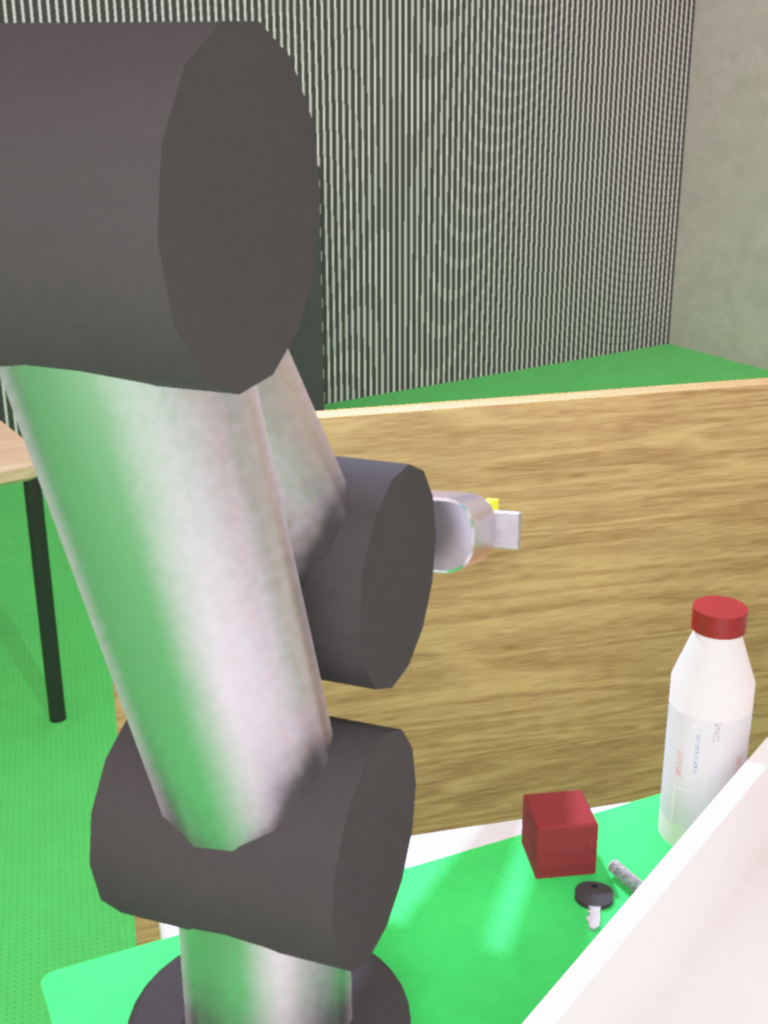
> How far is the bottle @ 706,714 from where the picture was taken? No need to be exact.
70 cm.
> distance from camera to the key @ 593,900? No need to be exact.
Somewhere near 69 cm.
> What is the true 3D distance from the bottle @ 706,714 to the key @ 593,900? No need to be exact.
Looks like 12 cm.
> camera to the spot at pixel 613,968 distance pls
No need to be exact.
55 cm or so.
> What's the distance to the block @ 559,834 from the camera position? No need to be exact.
The block @ 559,834 sits about 70 cm away.
